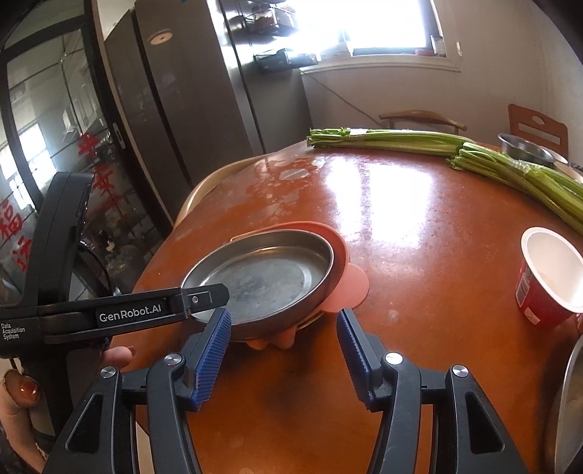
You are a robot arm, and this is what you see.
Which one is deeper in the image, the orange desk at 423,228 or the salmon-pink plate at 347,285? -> orange desk
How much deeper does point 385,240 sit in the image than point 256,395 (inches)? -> 4.3
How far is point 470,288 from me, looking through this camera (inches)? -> 6.9
